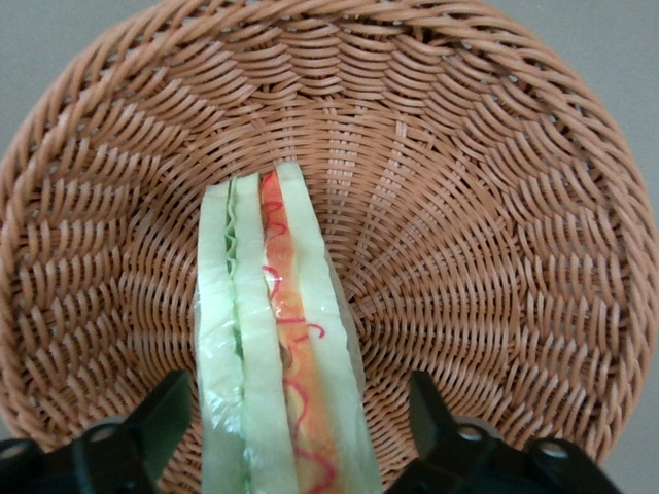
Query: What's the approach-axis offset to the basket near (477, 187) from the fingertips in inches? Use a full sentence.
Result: Measured along the approach axis, the fingertips are short of the basket by 2.1 inches.
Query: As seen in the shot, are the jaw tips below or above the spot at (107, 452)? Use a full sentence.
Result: In the shot, the jaw tips are above the spot at (107, 452).
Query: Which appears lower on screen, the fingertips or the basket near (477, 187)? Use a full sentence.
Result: In the camera image, the fingertips appear lower than the basket near (477, 187).
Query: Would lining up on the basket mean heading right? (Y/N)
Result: Y
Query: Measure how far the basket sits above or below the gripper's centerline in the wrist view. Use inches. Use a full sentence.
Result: In the gripper frame, the vertical correction needed to align with the basket is 3.1 inches up.
